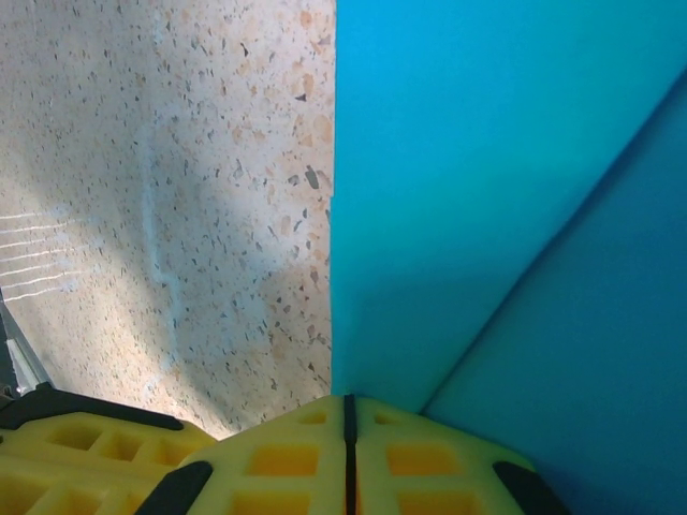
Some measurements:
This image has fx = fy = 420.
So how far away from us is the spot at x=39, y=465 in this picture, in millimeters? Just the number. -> 84
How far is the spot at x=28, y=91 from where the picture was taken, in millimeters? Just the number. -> 223
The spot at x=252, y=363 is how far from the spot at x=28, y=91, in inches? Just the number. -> 8.4
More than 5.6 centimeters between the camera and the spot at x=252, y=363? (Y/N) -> Y
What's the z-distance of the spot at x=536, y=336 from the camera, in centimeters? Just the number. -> 6.0
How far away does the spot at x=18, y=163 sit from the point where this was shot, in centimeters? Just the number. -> 28.0
